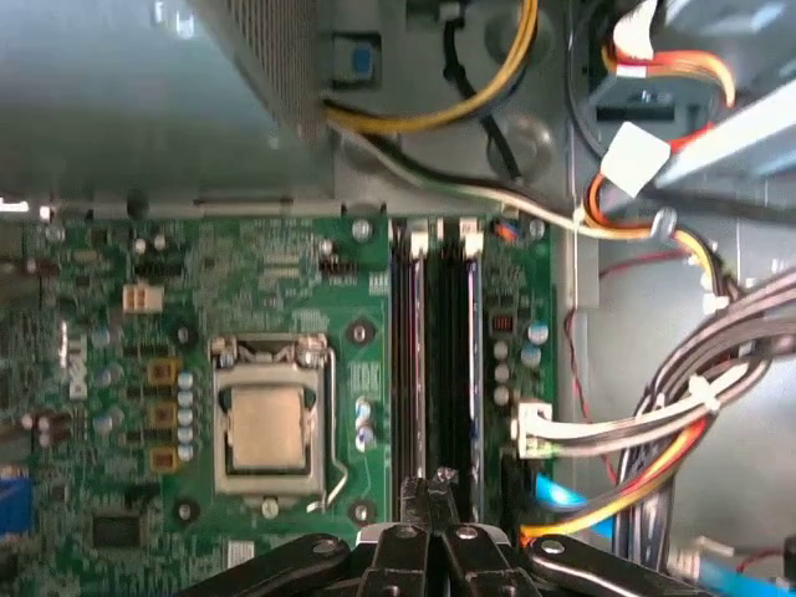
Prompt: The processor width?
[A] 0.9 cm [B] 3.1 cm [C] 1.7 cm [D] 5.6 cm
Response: B

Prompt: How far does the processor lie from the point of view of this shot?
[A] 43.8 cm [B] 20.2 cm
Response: B

